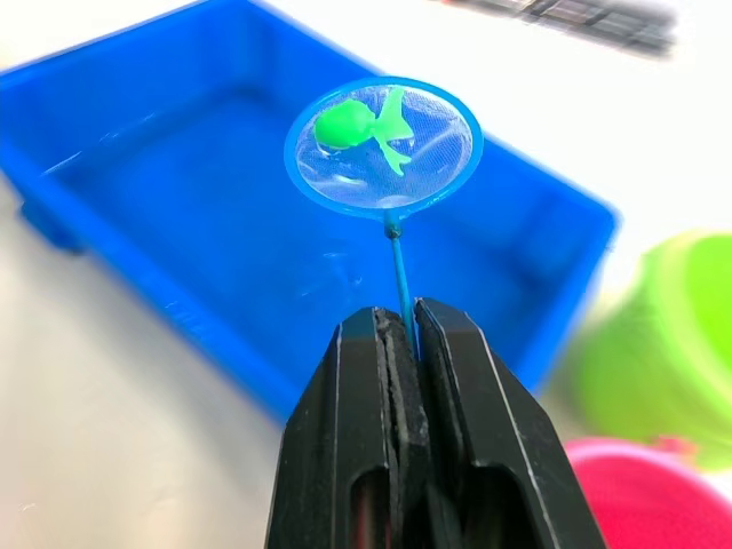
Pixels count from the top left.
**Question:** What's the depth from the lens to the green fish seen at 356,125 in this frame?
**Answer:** 7.0 inches

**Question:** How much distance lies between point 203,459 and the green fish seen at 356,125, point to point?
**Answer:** 6.6 inches

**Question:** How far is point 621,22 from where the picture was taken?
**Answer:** 21.8 inches

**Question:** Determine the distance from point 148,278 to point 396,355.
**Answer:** 6.3 inches

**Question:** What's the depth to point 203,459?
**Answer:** 8.3 inches

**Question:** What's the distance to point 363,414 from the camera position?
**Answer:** 2.4 inches

